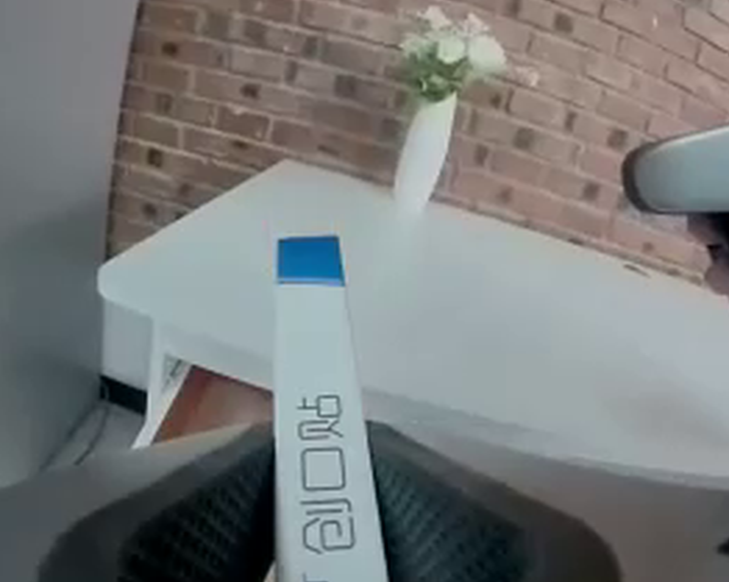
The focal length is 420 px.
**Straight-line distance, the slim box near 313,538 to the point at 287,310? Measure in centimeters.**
~6.2 centimetres

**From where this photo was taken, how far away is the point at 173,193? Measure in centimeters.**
~84.1 centimetres

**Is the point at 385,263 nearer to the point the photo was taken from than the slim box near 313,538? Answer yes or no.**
no

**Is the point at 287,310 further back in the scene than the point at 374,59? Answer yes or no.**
no

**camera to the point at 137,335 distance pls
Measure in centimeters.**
~94.3 centimetres

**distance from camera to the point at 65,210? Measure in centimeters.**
~63.3 centimetres

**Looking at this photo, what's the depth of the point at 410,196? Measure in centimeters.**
~73.1 centimetres

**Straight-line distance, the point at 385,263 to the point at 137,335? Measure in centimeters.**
~76.3 centimetres

